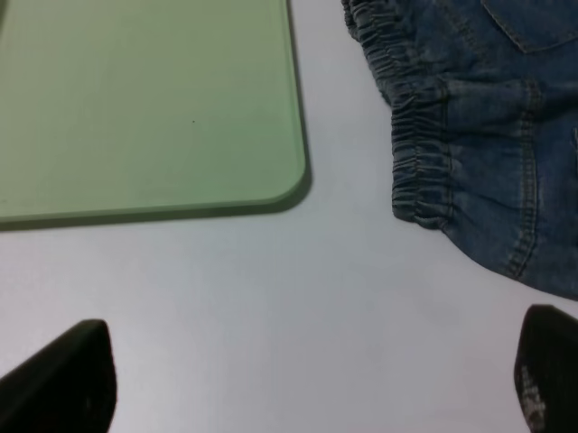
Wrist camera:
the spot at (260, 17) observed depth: 496 millimetres
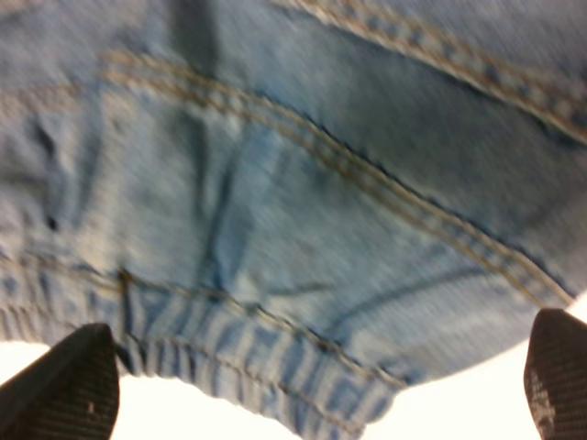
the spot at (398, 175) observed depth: 171 millimetres
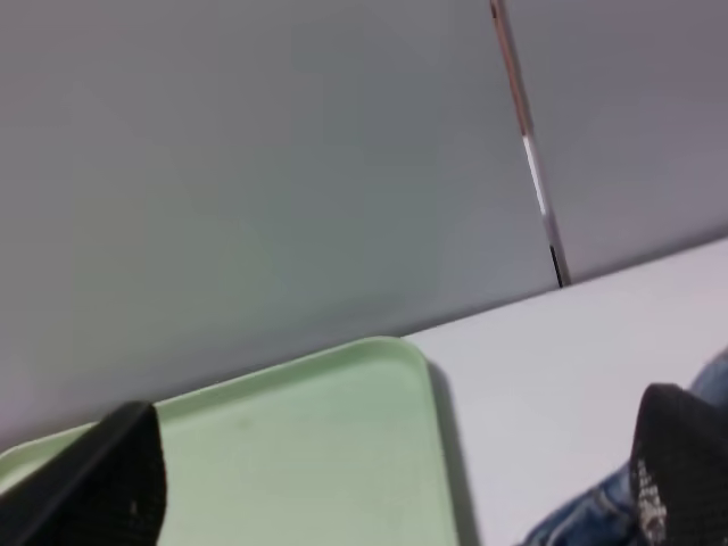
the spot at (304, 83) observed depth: 284 millimetres
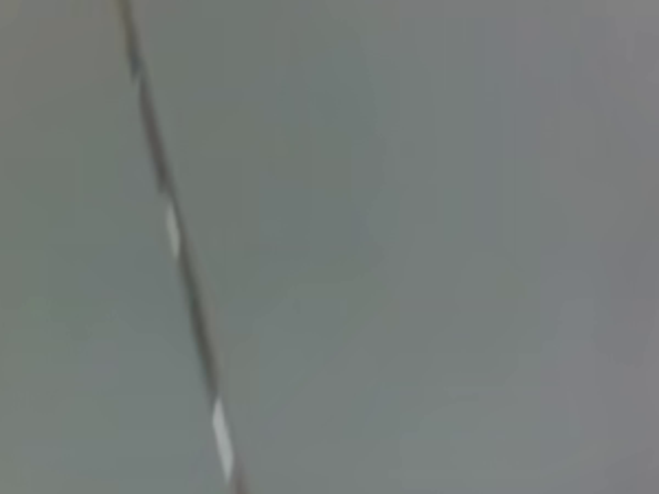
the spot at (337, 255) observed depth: 489 millimetres
